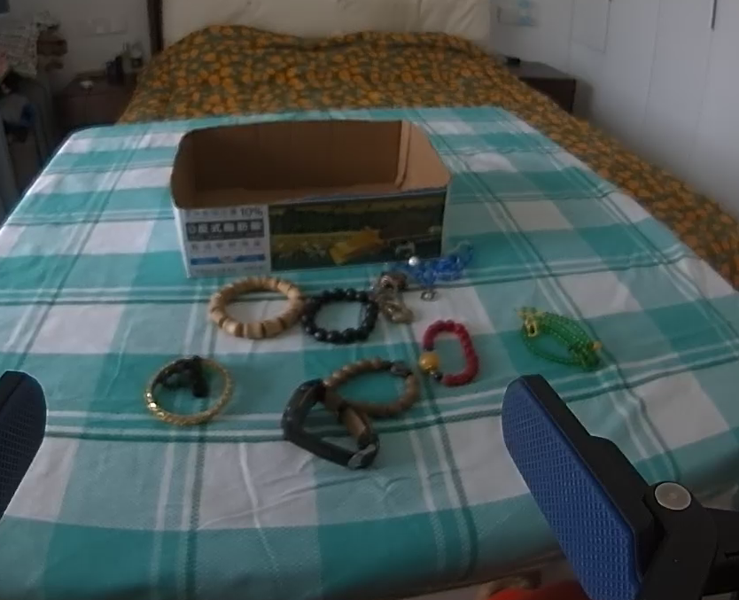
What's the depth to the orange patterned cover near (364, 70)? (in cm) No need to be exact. 222cm
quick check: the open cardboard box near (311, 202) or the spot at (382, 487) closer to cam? the spot at (382, 487)
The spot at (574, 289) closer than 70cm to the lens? yes
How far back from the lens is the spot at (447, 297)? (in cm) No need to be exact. 53cm
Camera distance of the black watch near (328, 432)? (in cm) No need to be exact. 39cm
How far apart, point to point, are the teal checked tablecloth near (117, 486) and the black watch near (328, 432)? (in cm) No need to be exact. 15cm
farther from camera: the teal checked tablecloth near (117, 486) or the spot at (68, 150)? the spot at (68, 150)
